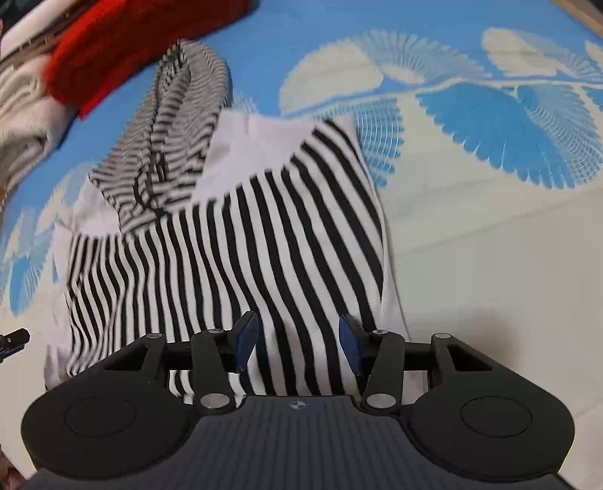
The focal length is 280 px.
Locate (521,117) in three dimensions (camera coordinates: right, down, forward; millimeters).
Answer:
(222, -136, 190)

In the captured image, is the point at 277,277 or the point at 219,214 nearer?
the point at 277,277

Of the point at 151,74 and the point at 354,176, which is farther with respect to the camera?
the point at 151,74

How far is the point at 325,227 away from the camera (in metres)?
0.207

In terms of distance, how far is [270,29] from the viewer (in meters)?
0.385

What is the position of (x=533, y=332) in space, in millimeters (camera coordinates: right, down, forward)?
(158, 54, 135)

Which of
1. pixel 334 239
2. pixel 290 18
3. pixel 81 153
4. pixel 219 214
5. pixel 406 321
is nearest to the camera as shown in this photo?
pixel 406 321

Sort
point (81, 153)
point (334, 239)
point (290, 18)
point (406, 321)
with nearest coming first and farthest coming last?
point (406, 321) → point (334, 239) → point (290, 18) → point (81, 153)

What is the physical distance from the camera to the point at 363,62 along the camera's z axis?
0.277 m

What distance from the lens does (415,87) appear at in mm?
240

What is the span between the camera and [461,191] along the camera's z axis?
0.187m

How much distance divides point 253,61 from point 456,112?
299 millimetres

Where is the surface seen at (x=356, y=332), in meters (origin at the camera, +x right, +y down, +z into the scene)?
(0.023, 0.032, 0.108)

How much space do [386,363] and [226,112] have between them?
12.20 inches

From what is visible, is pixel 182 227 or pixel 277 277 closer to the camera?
pixel 277 277

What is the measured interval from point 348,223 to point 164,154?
0.818 ft

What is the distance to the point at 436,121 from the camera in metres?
0.217

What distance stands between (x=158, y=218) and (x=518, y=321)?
0.333 m

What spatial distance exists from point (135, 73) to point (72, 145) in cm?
24.5

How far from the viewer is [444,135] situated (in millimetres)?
210

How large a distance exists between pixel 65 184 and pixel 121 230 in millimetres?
323

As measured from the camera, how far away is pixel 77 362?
24.3 cm

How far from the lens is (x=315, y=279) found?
0.194 meters
